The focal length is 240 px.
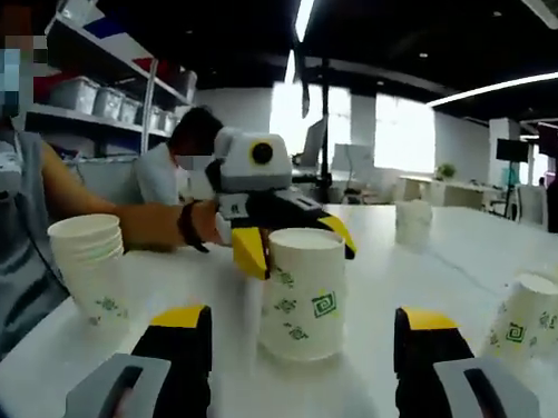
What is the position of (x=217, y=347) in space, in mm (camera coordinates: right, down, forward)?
(-56, 121, 176)

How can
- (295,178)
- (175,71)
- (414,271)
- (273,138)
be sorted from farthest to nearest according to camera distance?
(175,71) > (295,178) > (414,271) > (273,138)

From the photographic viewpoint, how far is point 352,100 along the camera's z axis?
4554 mm

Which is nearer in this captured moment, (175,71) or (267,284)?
(267,284)

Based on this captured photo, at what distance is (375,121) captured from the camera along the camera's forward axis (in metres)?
4.605

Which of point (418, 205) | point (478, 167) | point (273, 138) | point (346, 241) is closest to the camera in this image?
point (346, 241)

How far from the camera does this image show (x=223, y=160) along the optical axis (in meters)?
0.244

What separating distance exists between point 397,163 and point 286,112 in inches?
104.98

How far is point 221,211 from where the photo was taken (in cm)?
21.1

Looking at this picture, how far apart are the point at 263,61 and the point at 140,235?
168.04 inches

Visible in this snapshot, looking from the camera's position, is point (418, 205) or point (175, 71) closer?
point (418, 205)

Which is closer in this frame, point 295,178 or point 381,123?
point 295,178

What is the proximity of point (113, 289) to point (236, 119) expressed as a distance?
16.438 ft

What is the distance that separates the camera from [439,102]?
4.036 meters

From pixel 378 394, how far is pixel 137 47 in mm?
3717

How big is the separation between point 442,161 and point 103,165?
623.4 centimetres

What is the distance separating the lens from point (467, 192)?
9.349 ft

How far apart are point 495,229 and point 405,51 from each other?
362.5 cm

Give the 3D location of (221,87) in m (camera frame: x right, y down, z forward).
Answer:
(-1.317, -2.661, 4.598)

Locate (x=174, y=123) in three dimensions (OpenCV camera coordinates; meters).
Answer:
(-1.350, -1.069, 2.663)

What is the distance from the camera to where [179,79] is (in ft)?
9.799

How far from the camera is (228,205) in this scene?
0.733ft

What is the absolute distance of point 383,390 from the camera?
12.1 cm
